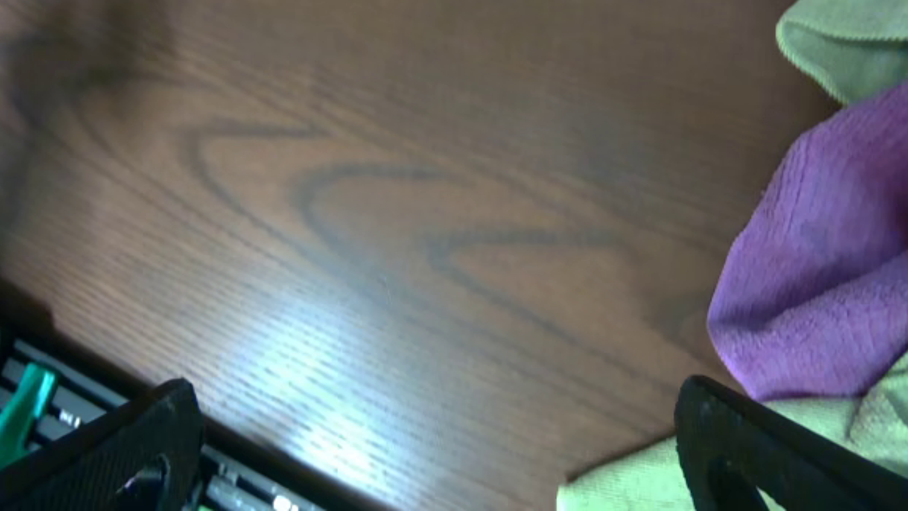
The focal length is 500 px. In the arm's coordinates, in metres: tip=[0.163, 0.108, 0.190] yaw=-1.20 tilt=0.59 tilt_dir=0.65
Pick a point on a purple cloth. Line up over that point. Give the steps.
Purple cloth: pixel (815, 311)
Going straight down, the gripper lands at: (493, 341)
Error right in the image ≈ 0.154 m
Error up in the image ≈ 0.020 m
Image right, in the arm's axes = (cos(yaw), sin(yaw)) = (cos(-1.20), sin(-1.20)) = (0.362, -0.932)
Image up, in the arm's axes = (-sin(yaw), cos(yaw)) = (0.932, 0.362)
Move = error right × image right + error up × image up = 0.154 × (0.362, -0.932) + 0.020 × (0.932, 0.362) = (0.074, -0.136) m
Goal = tip + move = (0.163, 0.108) + (0.074, -0.136) = (0.237, -0.028) m
Length of the move = √(0.074² + (-0.136)²) = 0.155 m
Lined up already (within 0.02 m)? 0.155 ≥ 0.02, so no
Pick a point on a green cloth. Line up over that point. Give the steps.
Green cloth: pixel (849, 31)
Going straight down, the gripper lands at: (493, 341)
Error right in the image ≈ 0.182 m
Error up in the image ≈ 0.159 m
Image right, in the arm's axes = (cos(yaw), sin(yaw)) = (cos(-1.20), sin(-1.20)) = (0.362, -0.932)
Image up, in the arm's axes = (-sin(yaw), cos(yaw)) = (0.932, 0.362)
Move = error right × image right + error up × image up = 0.182 × (0.362, -0.932) + 0.159 × (0.932, 0.362) = (0.214, -0.112) m
Goal = tip + move = (0.163, 0.108) + (0.214, -0.112) = (0.377, -0.004) m
Length of the move = √(0.214² + (-0.112)²) = 0.242 m
Lined up already (within 0.02 m)? 0.242 ≥ 0.02, so no
